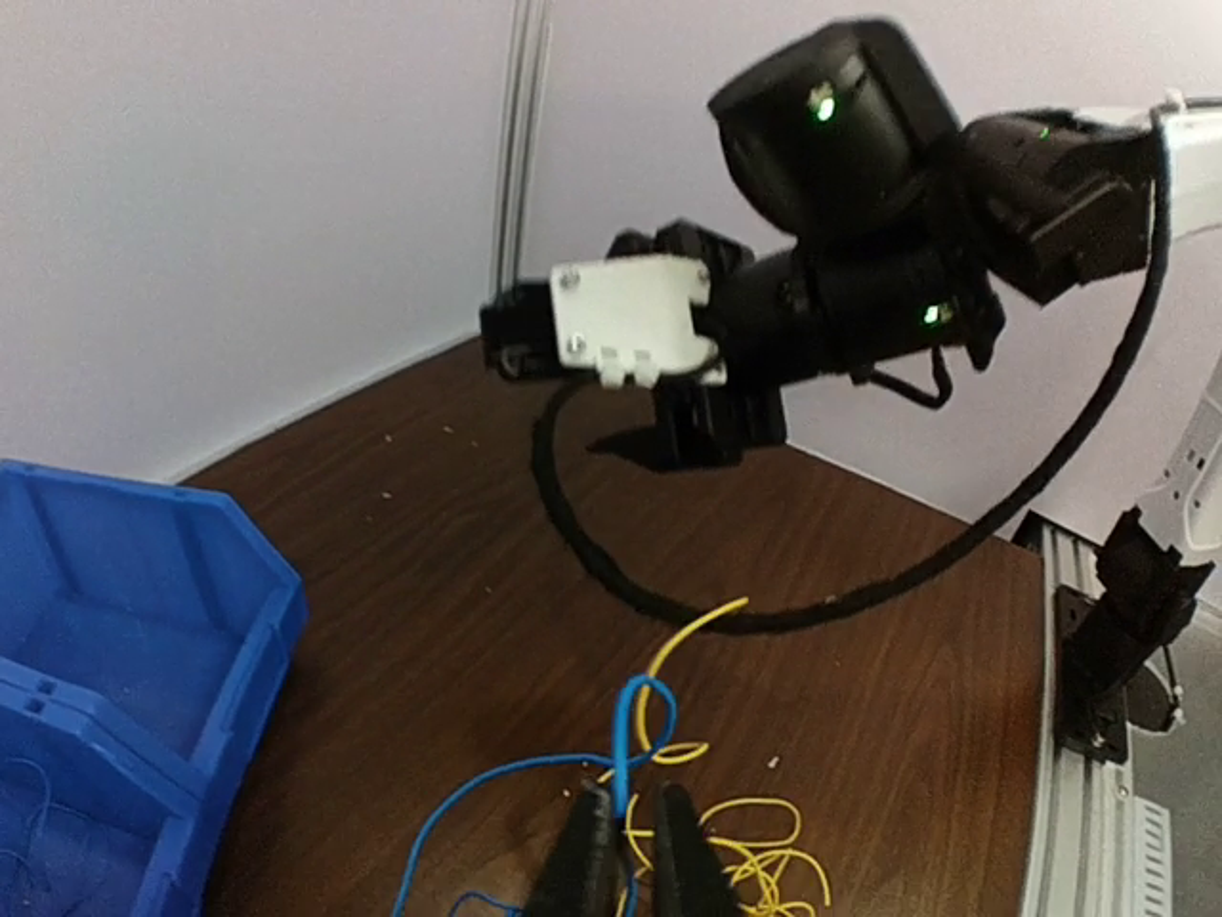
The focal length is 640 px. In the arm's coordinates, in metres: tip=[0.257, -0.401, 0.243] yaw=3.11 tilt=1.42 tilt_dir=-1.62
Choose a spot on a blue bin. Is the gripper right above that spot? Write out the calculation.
Blue bin: at (155, 616)
Where the gripper would land: below the image
Error right in the image: about -0.296 m
Error up in the image: about 0.189 m
Image right, in the arm's axes = (cos(yaw), sin(yaw)) = (cos(3.11), sin(3.11)) = (-1.000, 0.032)
Image up, in the arm's axes = (-sin(yaw), cos(yaw)) = (-0.032, -1.000)
Move = error right * image right + error up * image up = -0.296 * (-1.000, 0.032) + 0.189 * (-0.032, -1.000) = (0.290, -0.198) m
New position = tip + move = (0.257, -0.401) + (0.290, -0.198) = (0.547, -0.599) m
Distance to move = sqrt(0.290^2 + (-0.198)^2) = 0.351 m
Lined up (within 0.02 m)? 0.351 >= 0.02, so no
